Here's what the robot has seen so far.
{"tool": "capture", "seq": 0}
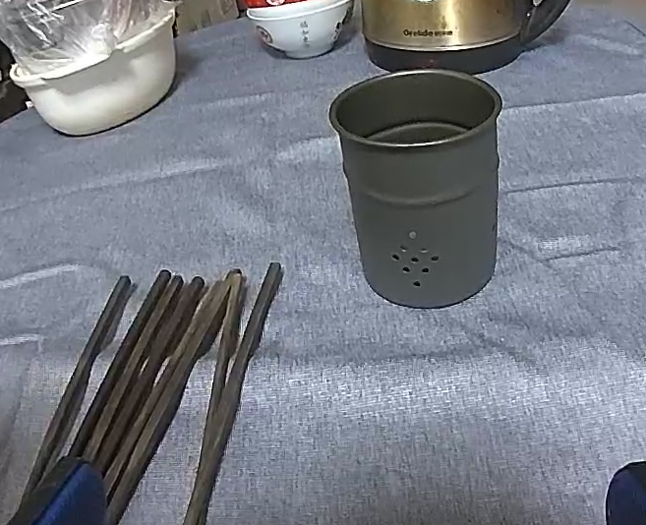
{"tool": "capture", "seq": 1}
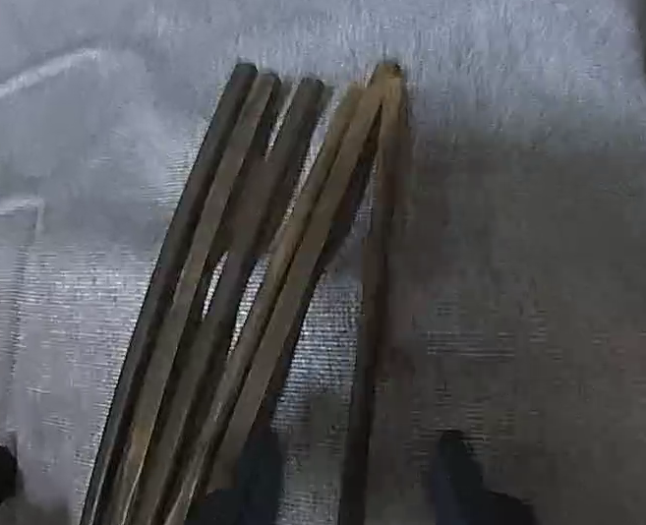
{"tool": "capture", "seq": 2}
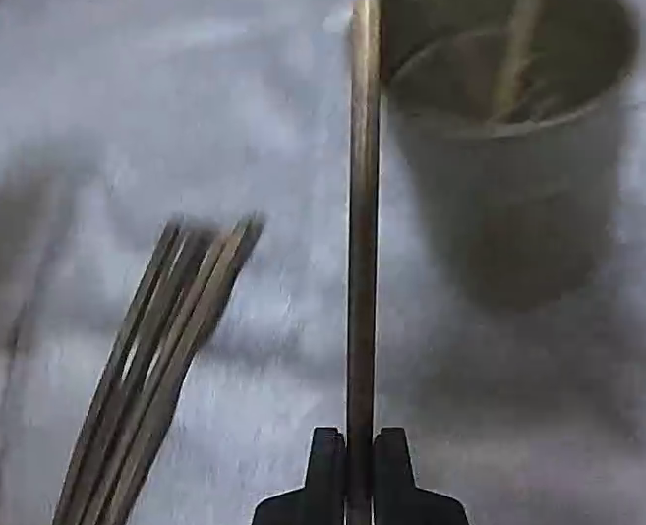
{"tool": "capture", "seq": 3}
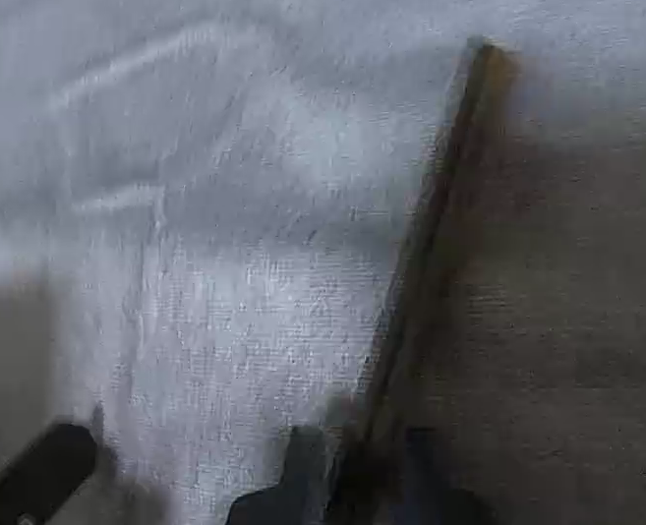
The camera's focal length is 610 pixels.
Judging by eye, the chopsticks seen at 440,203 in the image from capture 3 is 0.13 metres from the camera.
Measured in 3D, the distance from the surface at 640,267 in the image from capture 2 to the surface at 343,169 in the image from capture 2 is 0.13 metres.
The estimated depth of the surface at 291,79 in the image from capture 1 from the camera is 0.18 metres.
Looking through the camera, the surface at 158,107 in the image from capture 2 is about 0.33 metres away.
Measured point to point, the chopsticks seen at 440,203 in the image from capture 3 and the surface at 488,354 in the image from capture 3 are 0.04 metres apart.
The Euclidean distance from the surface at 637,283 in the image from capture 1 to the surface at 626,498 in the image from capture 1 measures 0.05 metres.
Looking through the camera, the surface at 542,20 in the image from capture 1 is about 0.16 metres away.
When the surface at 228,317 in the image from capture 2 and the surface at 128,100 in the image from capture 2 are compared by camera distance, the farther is the surface at 128,100 in the image from capture 2.
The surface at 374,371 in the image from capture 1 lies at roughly 0.14 metres from the camera.
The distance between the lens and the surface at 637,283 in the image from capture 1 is 0.13 metres.
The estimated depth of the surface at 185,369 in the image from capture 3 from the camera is 0.15 metres.
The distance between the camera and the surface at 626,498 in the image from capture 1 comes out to 0.11 metres.
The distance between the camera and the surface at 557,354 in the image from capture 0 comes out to 0.27 metres.
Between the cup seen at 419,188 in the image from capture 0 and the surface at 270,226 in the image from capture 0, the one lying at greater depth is the surface at 270,226 in the image from capture 0.
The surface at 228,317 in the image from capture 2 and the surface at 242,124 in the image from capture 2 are 0.11 metres apart.
